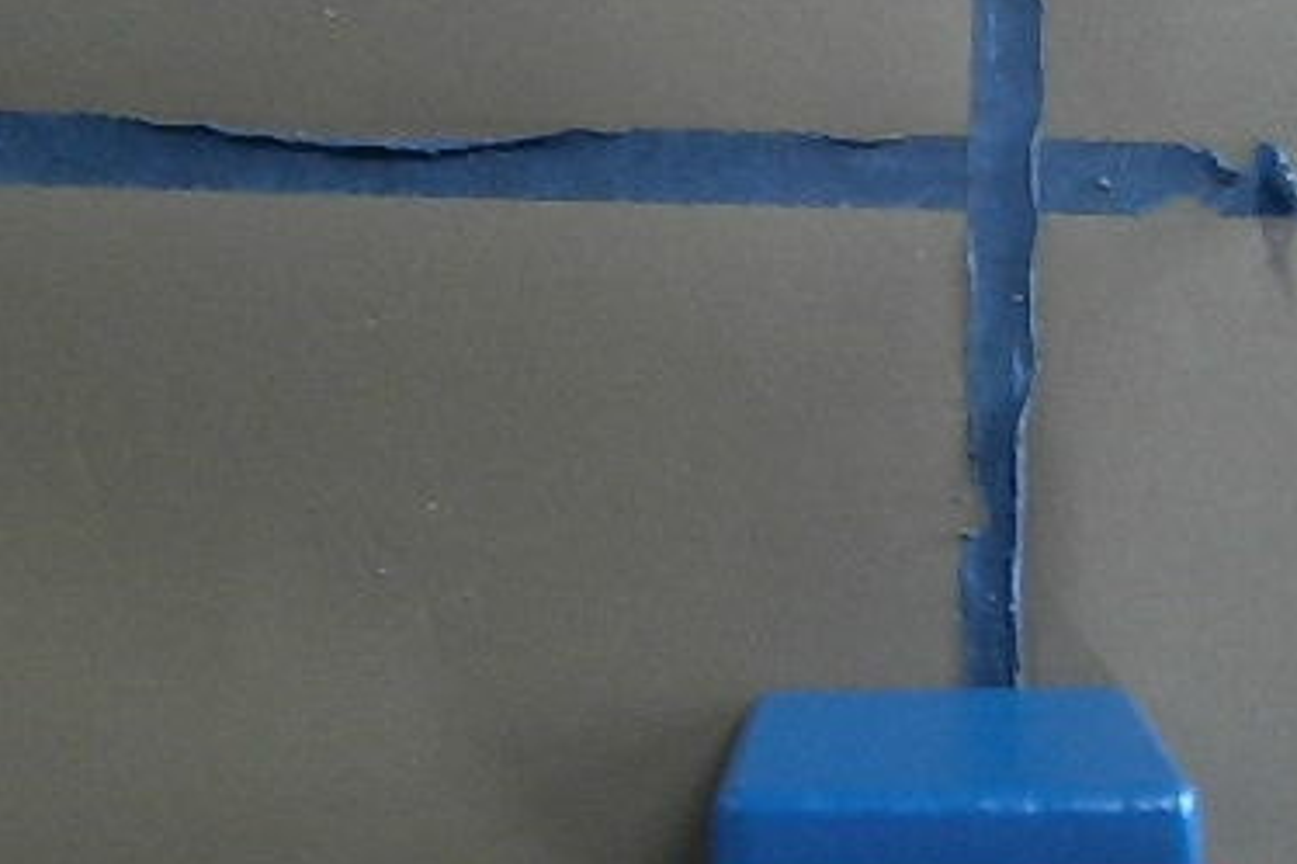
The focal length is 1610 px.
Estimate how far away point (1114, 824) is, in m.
0.163
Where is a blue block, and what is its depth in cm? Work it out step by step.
Location: (958, 775)
Edges: (716, 807), (1172, 763)
Size in the image = √((1172 - 716)² + (807 - 763)²) = 458 px
Physical size ≈ 4.9 cm
Distance from the camera = focal length × physical size / size in the image = 1610 × 4.9 / 458 = 17.2 cm
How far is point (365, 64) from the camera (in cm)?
21.5
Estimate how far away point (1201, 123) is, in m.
0.217
